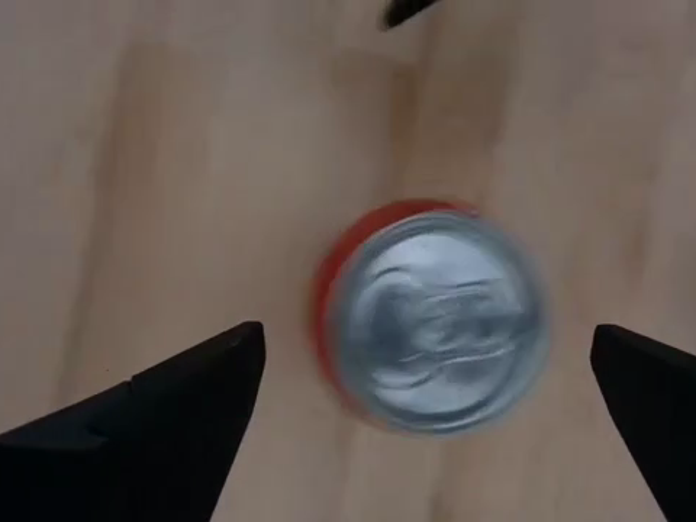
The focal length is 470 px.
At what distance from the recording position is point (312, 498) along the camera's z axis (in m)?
0.233

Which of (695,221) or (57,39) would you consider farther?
(695,221)

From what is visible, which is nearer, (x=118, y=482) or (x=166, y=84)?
(x=118, y=482)

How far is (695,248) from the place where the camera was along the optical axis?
9.67 inches

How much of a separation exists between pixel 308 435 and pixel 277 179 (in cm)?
12.7

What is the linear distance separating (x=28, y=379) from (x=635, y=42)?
1.146 ft

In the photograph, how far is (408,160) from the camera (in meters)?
0.236

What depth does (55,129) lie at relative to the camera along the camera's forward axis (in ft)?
0.738

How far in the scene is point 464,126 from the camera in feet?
0.780

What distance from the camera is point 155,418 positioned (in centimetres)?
6.7

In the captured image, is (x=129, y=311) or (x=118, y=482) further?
(x=129, y=311)

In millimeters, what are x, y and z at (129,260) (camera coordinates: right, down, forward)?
(-101, 0, 227)

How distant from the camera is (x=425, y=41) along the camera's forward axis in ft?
0.775

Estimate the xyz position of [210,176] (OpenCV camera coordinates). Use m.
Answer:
(-0.064, -0.040, 0.230)

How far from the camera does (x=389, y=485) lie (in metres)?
0.235

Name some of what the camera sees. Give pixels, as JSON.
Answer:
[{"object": "red soda can", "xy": [429, 315]}]

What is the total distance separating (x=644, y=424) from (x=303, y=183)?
0.181 meters

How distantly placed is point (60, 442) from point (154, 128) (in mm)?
197
